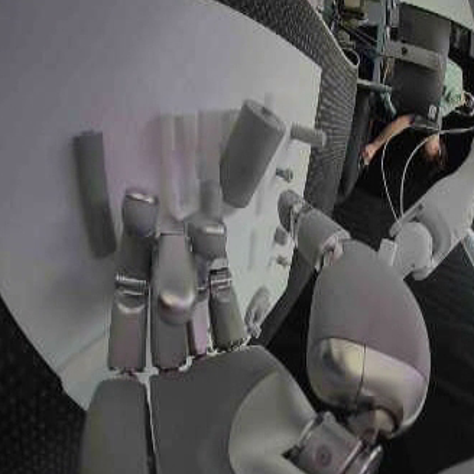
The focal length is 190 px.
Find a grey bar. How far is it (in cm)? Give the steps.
Position in the image: (91, 192)
Edge pixels: (85, 131), (101, 257)
Span in the image = √((101 - 85)² + (257 - 131)²) = 127 px
Actual span ≈ 5.8 cm
Distance = focal length · actual span / span in the image = 190 · 5.8 / 127 = 8.7 cm
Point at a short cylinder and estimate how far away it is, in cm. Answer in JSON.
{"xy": [252, 151], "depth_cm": 12.9}
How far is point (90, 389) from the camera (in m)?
0.102
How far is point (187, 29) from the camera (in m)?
0.092
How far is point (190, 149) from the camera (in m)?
0.127
